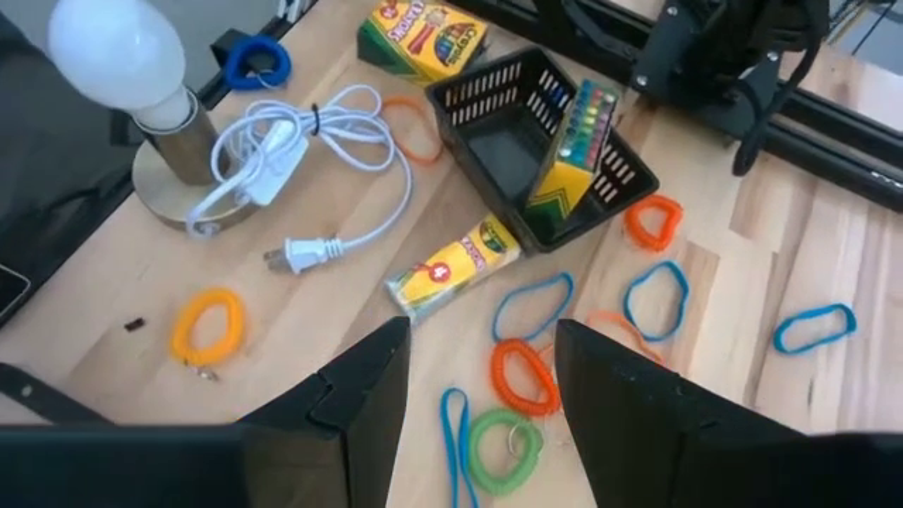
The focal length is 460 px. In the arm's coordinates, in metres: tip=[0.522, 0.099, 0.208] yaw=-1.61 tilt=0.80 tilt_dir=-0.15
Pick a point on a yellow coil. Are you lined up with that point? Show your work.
Yellow coil: pixel (208, 325)
Spot straight below the gripper: (429, 420)
Error right in the picture ≈ -0.151 m
Error up in the picture ≈ 0.059 m
Picture right, in the arm's axes = (cos(yaw), sin(yaw)) = (cos(-1.61), sin(-1.61)) = (-0.039, -0.999)
Picture up, in the arm's axes = (-sin(yaw), cos(yaw)) = (0.999, -0.039)
Move = error right × picture right + error up × picture up = -0.151 × (-0.039, -0.999) + 0.059 × (0.999, -0.039) = (0.065, 0.149) m
New position = tip + move = (0.522, 0.099) + (0.065, 0.149) = (0.587, 0.248) m
Length of the move = √(0.065² + 0.149²) = 0.163 m
Lined up (within 0.02 m)? 0.163 ≥ 0.02, so no
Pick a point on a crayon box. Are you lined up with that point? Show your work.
Crayon box: pixel (452, 264)
Spot straight below the gripper: (429, 420)
Error right in the picture ≈ 0.013 m
Error up in the picture ≈ 0.102 m
Picture right, in the arm's axes = (cos(yaw), sin(yaw)) = (cos(-1.61), sin(-1.61)) = (-0.039, -0.999)
Picture up, in the arm's axes = (-sin(yaw), cos(yaw)) = (0.999, -0.039)
Move = error right × picture right + error up × picture up = 0.013 × (-0.039, -0.999) + 0.102 × (0.999, -0.039) = (0.101, -0.017) m
New position = tip + move = (0.522, 0.099) + (0.101, -0.017) = (0.623, 0.082) m
Length of the move = √(0.101² + (-0.017)²) = 0.102 m
Lined up (within 0.02 m)? 0.102 ≥ 0.02, so no
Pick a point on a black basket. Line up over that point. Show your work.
Black basket: pixel (487, 106)
Spot straight below the gripper: (429, 420)
Error right in the picture ≈ 0.043 m
Error up in the picture ≈ 0.252 m
Picture right, in the arm's axes = (cos(yaw), sin(yaw)) = (cos(-1.61), sin(-1.61)) = (-0.039, -0.999)
Picture up, in the arm's axes = (-sin(yaw), cos(yaw)) = (0.999, -0.039)
Move = error right × picture right + error up × picture up = 0.043 × (-0.039, -0.999) + 0.252 × (0.999, -0.039) = (0.250, -0.053) m
New position = tip + move = (0.522, 0.099) + (0.250, -0.053) = (0.772, 0.046) m
Length of the move = √(0.250² + (-0.053)²) = 0.256 m
Lined up before moving (within 0.02 m)? 0.256 ≥ 0.02, so no
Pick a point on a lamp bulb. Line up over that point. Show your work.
Lamp bulb: pixel (120, 50)
Spot straight below the gripper: (429, 420)
Error right in the picture ≈ -0.165 m
Error up in the picture ≈ 0.157 m
Picture right, in the arm's axes = (cos(yaw), sin(yaw)) = (cos(-1.61), sin(-1.61)) = (-0.039, -0.999)
Picture up, in the arm's axes = (-sin(yaw), cos(yaw)) = (0.999, -0.039)
Move = error right × picture right + error up × picture up = -0.165 × (-0.039, -0.999) + 0.157 × (0.999, -0.039) = (0.163, 0.159) m
New position = tip + move = (0.522, 0.099) + (0.163, 0.159) = (0.685, 0.258) m
Length of the move = √(0.163² + 0.159²) = 0.228 m
Lined up before moving (within 0.02 m)? 0.228 ≥ 0.02, so no
